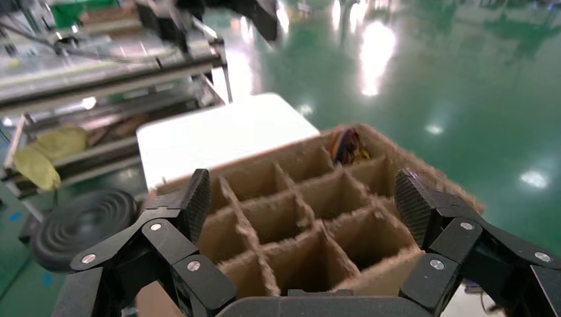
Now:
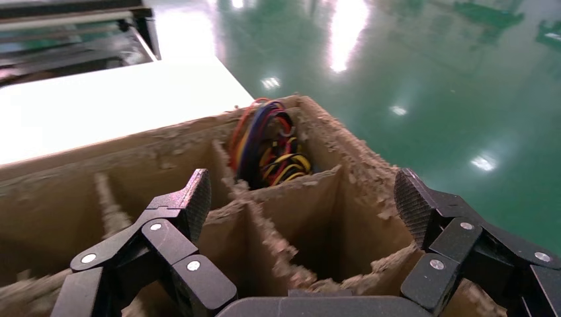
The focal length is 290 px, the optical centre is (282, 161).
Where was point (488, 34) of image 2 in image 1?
[524, 48]
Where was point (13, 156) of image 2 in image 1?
[165, 171]
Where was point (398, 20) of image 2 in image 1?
[428, 44]
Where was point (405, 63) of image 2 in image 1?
[437, 84]
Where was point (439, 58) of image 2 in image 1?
[471, 77]
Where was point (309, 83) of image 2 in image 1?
[347, 109]
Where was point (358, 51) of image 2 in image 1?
[390, 76]
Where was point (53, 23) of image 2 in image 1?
[163, 81]
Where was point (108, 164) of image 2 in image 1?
[276, 159]
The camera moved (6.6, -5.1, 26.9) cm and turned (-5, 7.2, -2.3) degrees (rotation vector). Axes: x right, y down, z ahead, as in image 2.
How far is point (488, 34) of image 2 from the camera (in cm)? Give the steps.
Same point in image 1: (524, 48)
Lens distortion: small
With the camera's turn undone = (524, 48) rotated by (5, -7.2, 2.3) degrees = (479, 38)
Shift in x = 479 - 488 = -9 px, too small to triangulate
Estimated depth ≈ 310.1 cm
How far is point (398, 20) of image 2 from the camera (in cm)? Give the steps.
Same point in image 1: (428, 44)
Lens distortion: small
With the camera's turn undone = (428, 44) rotated by (5, -7.2, 2.3) degrees = (394, 26)
Shift in y = 26 - 20 = 6 px, too small to triangulate
Estimated depth ≈ 321.9 cm
